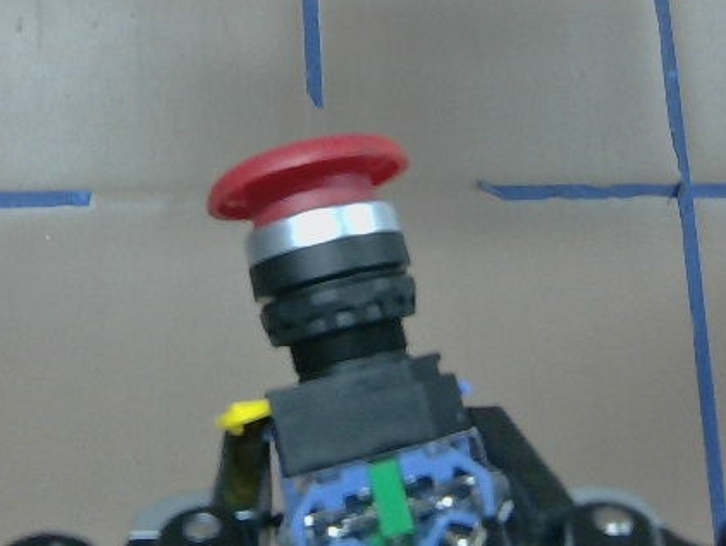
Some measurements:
**The red cap — real length, in cm? Leave out the unit.**
4.2

